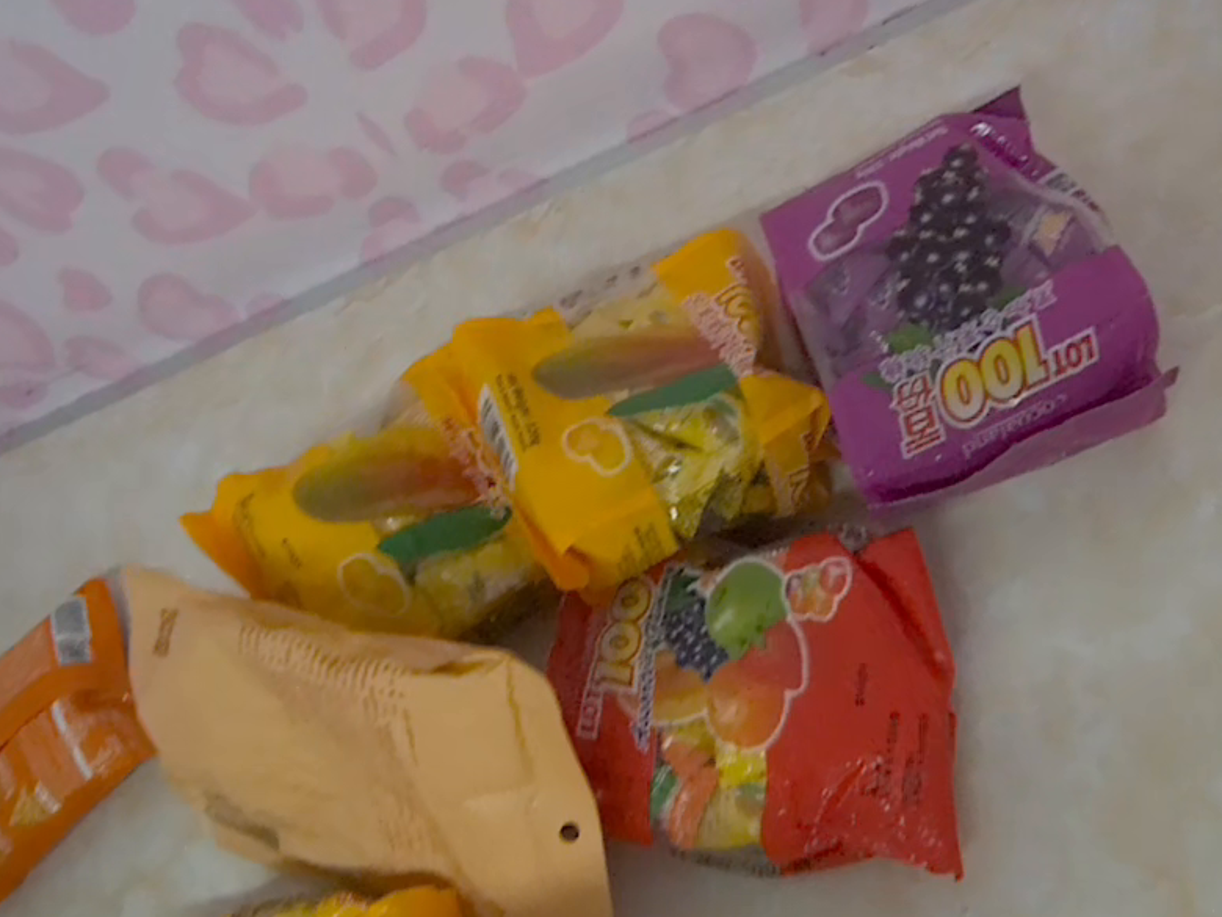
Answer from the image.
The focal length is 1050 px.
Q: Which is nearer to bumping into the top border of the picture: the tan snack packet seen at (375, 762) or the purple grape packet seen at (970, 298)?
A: the purple grape packet
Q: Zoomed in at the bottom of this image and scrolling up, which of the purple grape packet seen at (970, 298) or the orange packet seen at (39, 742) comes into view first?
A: the orange packet
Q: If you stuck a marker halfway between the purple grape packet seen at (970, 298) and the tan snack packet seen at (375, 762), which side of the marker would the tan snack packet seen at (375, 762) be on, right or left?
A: left
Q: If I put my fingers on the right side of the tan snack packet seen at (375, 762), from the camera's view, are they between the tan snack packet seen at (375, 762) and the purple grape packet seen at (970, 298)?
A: yes
